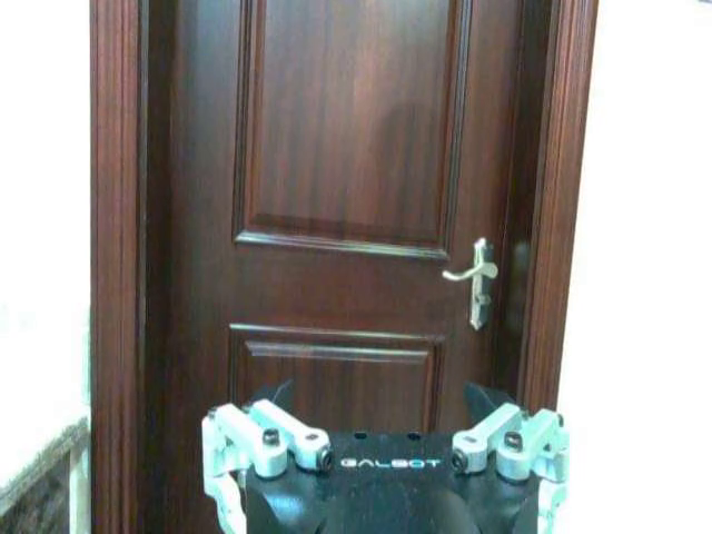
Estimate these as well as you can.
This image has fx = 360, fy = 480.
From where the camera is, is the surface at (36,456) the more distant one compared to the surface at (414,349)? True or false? false
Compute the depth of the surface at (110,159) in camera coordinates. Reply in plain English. In this image, the depth of the surface at (110,159) is roughly 58.3 centimetres.
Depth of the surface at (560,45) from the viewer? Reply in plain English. Along the camera's viewing axis, the surface at (560,45) is 67.6 centimetres out.
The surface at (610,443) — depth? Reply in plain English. The photo places the surface at (610,443) at a depth of 75.6 centimetres.
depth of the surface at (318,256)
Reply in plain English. The depth of the surface at (318,256) is 73.5 centimetres.
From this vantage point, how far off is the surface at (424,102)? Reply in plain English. The estimated depth of the surface at (424,102) from the camera is 74.7 centimetres.
